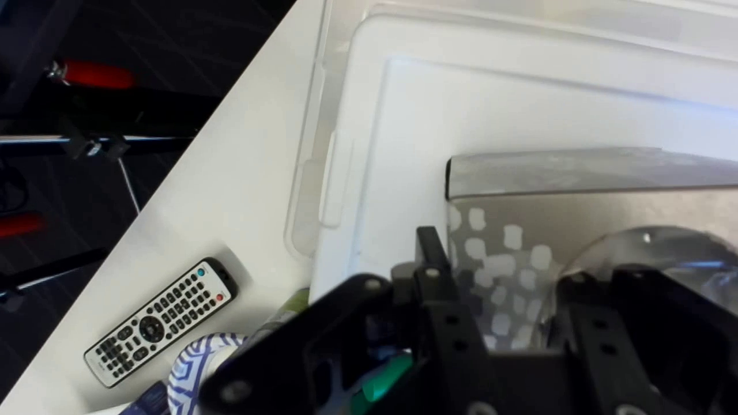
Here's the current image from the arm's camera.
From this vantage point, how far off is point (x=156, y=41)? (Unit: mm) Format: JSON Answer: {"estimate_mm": 1312}
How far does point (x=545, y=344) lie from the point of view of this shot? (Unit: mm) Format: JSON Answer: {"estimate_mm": 90}
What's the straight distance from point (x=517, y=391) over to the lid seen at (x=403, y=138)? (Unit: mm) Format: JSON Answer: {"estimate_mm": 185}
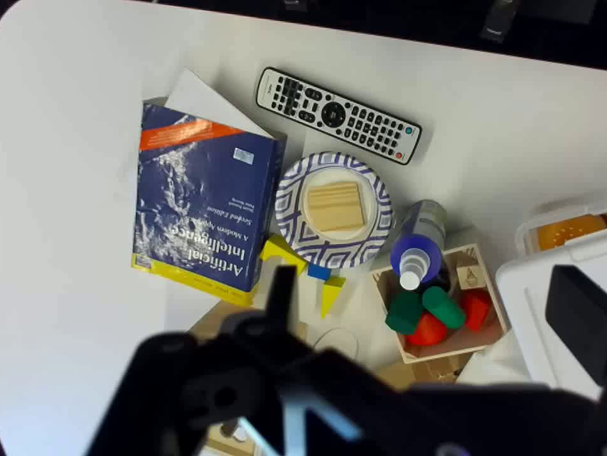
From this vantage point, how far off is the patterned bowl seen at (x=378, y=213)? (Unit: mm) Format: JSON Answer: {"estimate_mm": 563}
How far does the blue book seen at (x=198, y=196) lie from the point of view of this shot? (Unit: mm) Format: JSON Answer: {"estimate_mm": 616}
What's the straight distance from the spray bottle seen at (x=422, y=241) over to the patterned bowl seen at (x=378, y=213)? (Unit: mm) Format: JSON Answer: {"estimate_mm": 119}
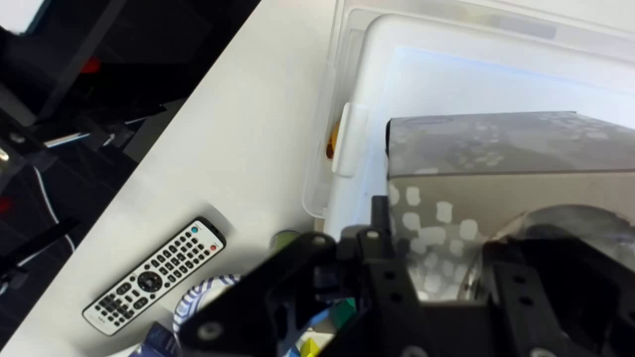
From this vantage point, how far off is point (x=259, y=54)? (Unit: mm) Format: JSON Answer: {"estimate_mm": 402}
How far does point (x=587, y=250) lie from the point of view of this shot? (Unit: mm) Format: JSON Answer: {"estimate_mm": 114}
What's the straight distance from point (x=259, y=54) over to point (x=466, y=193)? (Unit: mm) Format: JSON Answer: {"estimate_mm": 336}
